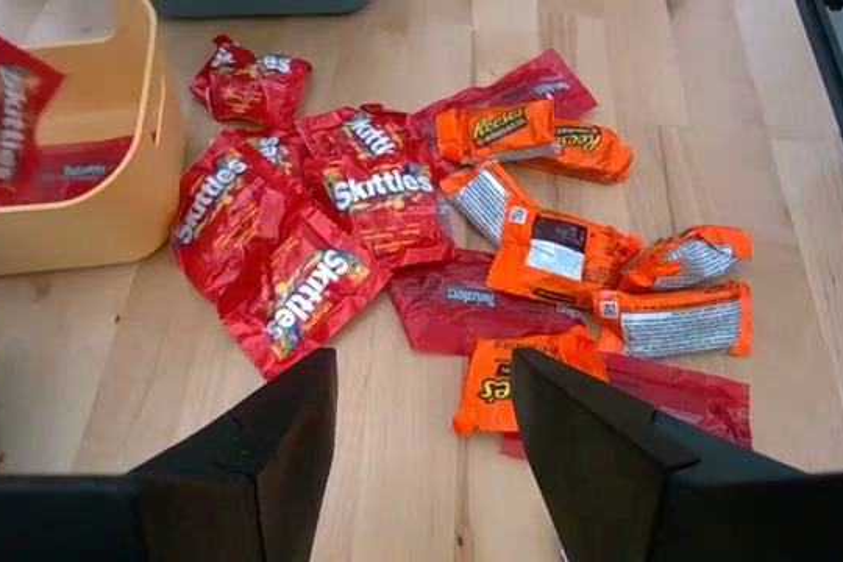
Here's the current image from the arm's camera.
To aim the arm at the orange candy @ x=592, y=158, jog it 11.2 cm to the right and 2.5 cm up.
The approach-axis offset between the TCP and the orange candy @ x=592, y=158 is 20.9 cm.
The Euclidean distance from the gripper fingertips to the orange packet @ x=658, y=325 is 18.7 cm.
The fingertips would draw level with the orange bin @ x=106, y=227 after a forward move of 14.4 cm.
